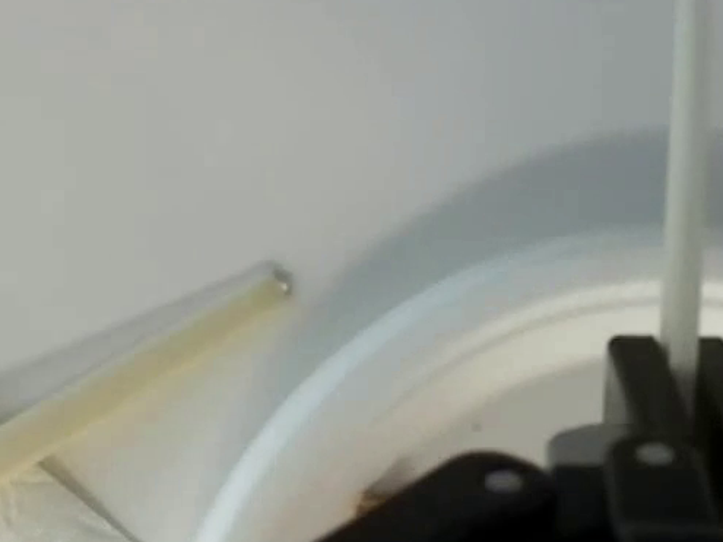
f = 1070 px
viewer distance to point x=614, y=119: 0.242 metres
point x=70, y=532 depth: 0.238 metres
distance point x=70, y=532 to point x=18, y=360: 0.039 metres
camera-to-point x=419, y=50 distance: 0.238 metres
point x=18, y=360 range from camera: 0.238 metres
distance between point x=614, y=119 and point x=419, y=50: 0.047 metres
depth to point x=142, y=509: 0.241 metres
